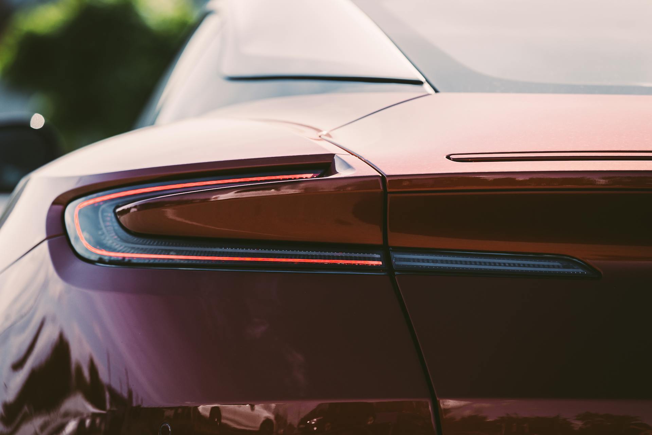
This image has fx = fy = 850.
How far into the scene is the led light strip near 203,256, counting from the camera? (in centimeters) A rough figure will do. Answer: Looks like 92 cm.
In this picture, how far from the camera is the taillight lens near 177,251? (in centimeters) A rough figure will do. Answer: Approximately 93 cm.
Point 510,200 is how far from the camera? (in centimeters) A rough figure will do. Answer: 88 cm, roughly.
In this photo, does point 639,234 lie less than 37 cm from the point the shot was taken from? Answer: No
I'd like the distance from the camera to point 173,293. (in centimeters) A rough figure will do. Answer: It's 90 cm away.
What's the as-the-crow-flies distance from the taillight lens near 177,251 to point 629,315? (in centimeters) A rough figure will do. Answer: They're about 48 cm apart.
